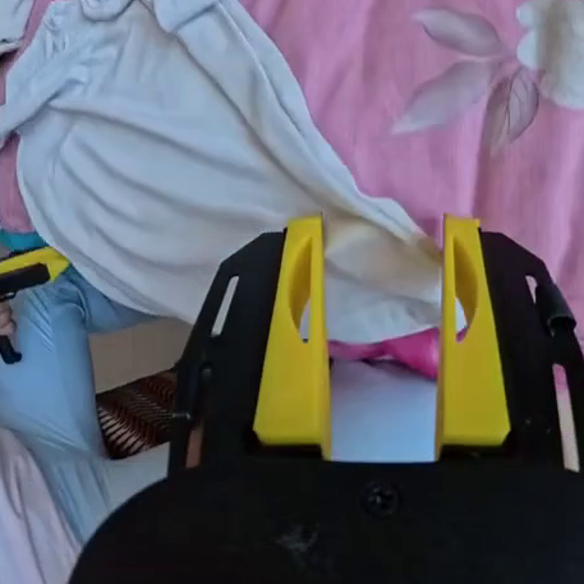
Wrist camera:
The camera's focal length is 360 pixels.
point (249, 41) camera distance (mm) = 231
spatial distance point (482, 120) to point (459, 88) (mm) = 25
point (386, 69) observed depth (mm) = 191
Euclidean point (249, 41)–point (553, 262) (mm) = 259
